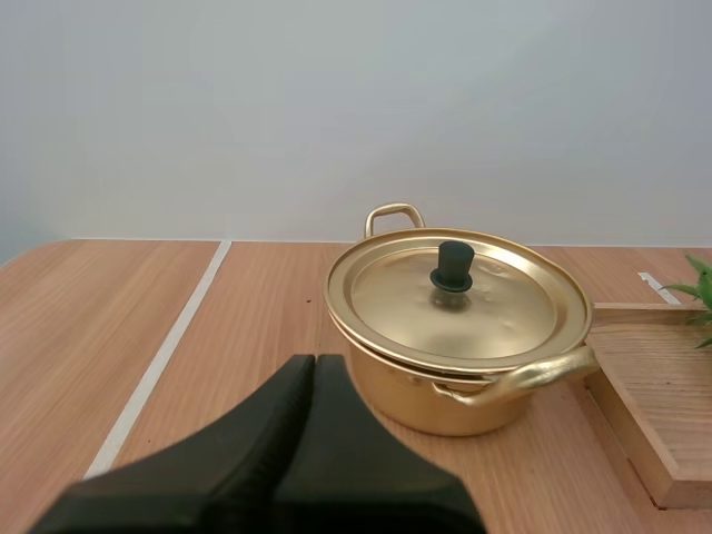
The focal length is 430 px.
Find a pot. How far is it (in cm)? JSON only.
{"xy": [461, 322], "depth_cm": 25.3}
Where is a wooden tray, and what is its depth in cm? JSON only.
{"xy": [651, 389], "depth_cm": 29.4}
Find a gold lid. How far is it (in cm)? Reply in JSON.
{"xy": [523, 314], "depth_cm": 26.4}
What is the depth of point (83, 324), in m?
0.362
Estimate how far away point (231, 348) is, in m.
0.340
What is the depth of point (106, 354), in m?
0.331
